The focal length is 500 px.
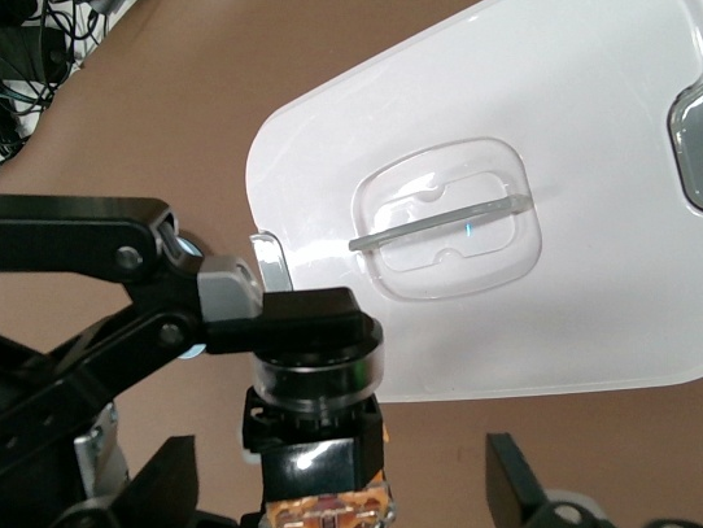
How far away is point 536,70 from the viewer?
27.3 cm

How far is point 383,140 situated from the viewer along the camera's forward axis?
0.34 meters

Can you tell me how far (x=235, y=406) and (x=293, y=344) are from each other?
64.8cm

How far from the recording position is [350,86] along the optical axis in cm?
34.3

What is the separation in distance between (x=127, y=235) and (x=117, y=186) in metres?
0.77

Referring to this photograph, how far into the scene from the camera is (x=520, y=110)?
282 mm

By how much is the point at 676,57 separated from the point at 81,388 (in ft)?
0.92

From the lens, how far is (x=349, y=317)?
0.13 m

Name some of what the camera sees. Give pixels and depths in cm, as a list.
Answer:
- round black collar (317, 371): 13.0 cm

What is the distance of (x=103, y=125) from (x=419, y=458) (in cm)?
67.7

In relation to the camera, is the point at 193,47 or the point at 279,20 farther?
the point at 193,47

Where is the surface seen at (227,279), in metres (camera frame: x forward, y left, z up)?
(0.125, 0.030, -0.004)

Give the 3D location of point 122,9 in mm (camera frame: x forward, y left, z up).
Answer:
(724, 327, 363)

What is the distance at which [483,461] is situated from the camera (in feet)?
1.69

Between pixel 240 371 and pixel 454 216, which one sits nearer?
pixel 454 216

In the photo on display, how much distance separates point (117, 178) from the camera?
797 mm

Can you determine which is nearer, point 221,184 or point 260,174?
point 260,174

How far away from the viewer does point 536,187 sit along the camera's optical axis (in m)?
0.28
